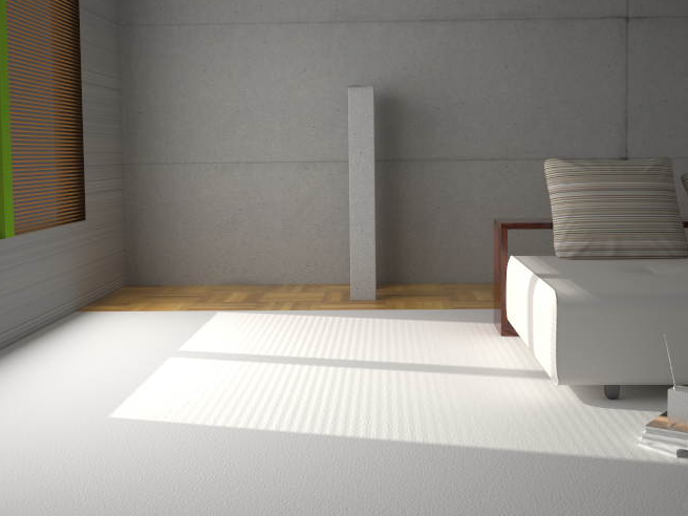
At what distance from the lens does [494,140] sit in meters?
8.09

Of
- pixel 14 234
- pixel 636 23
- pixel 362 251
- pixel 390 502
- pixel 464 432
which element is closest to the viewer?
pixel 390 502

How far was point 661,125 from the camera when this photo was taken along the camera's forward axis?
8.01m

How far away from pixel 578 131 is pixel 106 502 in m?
5.97

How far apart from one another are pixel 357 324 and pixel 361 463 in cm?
282

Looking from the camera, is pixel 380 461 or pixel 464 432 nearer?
pixel 380 461

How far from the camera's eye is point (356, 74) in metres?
8.07

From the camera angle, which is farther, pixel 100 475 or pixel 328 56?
pixel 328 56

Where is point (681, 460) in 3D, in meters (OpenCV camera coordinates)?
(1.26, 0.76, 3.49)

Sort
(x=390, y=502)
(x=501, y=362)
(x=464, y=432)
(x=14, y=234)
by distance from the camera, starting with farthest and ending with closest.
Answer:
(x=14, y=234) → (x=501, y=362) → (x=464, y=432) → (x=390, y=502)

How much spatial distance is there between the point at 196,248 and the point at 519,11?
353cm

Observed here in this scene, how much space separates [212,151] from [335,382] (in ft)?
13.0

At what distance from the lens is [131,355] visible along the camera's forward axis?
5470 mm

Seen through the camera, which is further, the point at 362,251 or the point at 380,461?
the point at 362,251

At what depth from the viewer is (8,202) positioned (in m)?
5.76

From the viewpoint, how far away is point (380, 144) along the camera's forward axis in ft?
26.7

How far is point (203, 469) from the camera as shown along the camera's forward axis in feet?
11.4

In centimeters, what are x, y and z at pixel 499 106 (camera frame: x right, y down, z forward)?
(136, -133, 805)

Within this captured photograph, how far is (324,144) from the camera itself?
8.16m

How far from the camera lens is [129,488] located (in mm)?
3301

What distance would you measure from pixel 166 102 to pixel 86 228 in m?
1.54

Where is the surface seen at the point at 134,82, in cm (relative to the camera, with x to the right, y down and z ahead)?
(-185, -156, 817)

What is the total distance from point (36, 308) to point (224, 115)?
271cm
